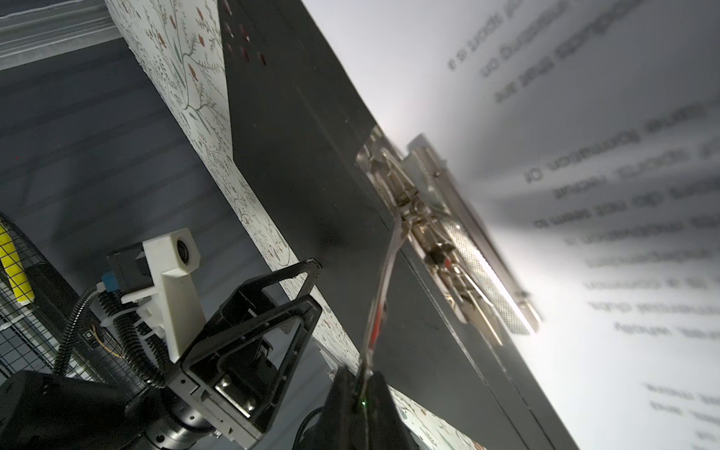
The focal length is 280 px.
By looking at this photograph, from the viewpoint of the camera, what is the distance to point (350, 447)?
0.071 meters

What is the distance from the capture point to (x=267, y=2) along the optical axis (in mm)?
120

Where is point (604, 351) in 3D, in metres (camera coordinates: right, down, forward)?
(0.071, 0.035, 0.083)

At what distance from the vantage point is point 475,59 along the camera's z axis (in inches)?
2.70

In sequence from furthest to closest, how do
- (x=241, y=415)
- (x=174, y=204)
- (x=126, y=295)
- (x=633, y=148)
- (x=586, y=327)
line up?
1. (x=174, y=204)
2. (x=126, y=295)
3. (x=241, y=415)
4. (x=586, y=327)
5. (x=633, y=148)

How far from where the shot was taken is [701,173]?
0.049 meters

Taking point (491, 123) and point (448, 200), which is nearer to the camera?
point (491, 123)

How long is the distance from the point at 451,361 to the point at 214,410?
0.481 feet

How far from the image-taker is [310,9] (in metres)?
0.103

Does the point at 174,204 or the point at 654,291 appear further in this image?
the point at 174,204

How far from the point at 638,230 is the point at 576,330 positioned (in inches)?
1.55

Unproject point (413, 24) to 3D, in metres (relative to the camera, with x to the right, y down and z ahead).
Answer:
(0.015, -0.051, 0.077)

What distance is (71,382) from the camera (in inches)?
7.56

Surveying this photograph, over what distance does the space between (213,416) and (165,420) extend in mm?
66

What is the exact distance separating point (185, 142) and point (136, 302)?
50.2 centimetres

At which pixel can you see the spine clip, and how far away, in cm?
(465, 250), 10.9 cm

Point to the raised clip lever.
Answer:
[382, 286]

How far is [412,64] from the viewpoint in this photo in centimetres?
8.3

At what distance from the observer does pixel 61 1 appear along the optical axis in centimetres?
48.6
